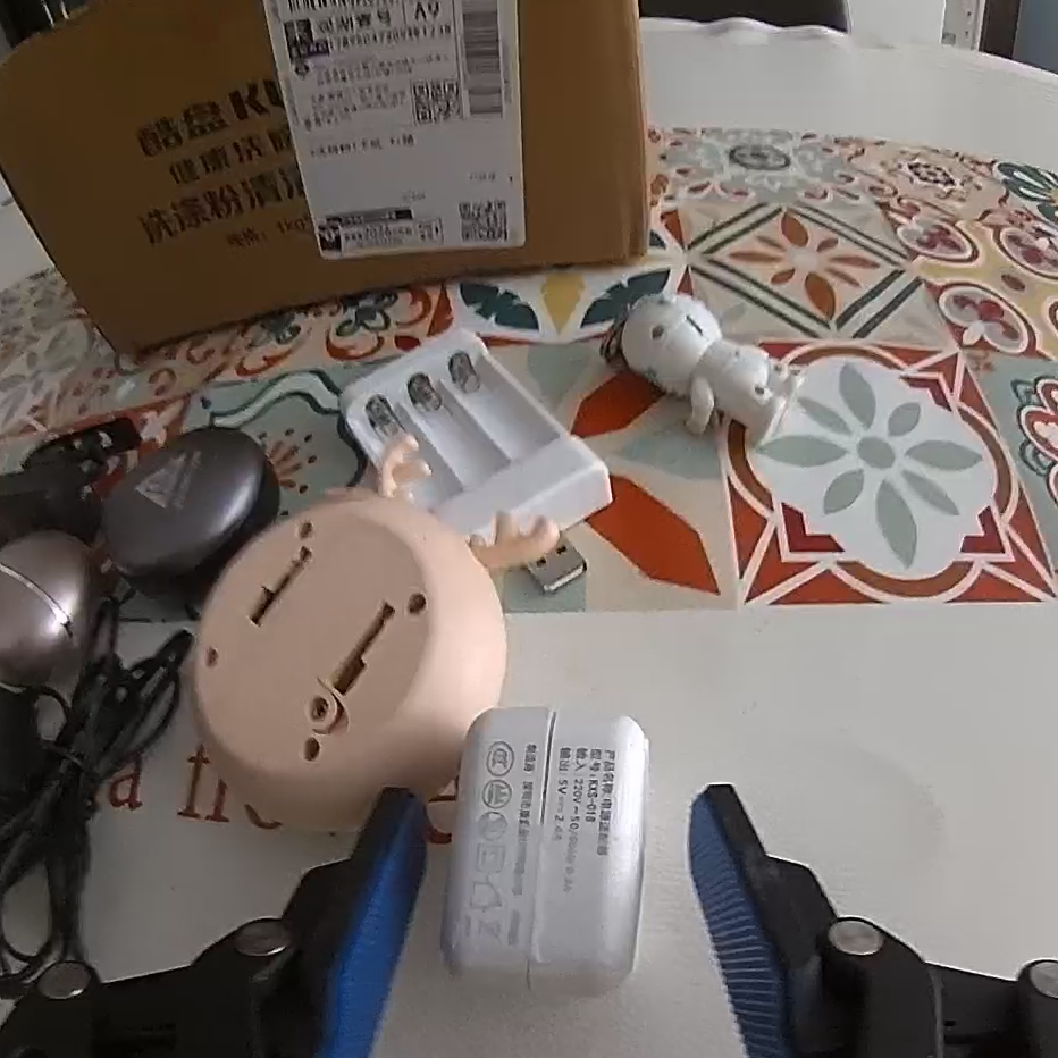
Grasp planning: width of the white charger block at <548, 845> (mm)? 28 millimeters
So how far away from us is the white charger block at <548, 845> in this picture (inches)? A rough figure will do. 4 inches
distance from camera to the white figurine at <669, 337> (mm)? 174 millimeters
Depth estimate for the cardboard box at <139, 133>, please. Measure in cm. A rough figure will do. 17 centimeters
